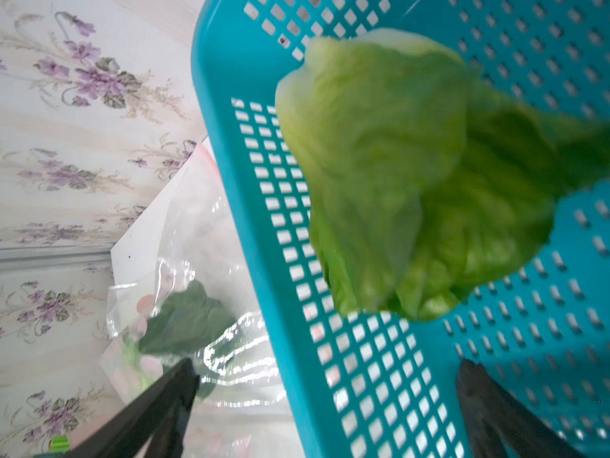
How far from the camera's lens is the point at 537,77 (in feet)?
0.450

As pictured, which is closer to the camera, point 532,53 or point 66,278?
point 532,53

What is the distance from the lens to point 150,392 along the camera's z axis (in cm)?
8.0

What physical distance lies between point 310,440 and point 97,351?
0.754 metres

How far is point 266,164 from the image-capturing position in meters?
0.168

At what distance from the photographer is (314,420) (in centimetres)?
11.6

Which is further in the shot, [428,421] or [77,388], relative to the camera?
[77,388]

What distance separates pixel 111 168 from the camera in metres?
0.450

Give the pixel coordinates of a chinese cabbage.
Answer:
(409, 178)

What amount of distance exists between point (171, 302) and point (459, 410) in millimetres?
281

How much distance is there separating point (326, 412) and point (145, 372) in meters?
0.228

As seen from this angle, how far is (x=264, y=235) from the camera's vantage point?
0.147m

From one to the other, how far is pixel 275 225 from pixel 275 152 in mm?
52

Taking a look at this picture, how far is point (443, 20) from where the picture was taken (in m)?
0.167

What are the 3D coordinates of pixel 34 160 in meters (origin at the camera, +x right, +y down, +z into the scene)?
(-0.381, -0.091, 0.391)

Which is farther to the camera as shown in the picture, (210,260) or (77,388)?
(77,388)

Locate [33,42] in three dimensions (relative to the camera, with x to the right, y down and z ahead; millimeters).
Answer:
(-262, -169, 268)

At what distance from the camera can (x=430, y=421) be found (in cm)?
15.4
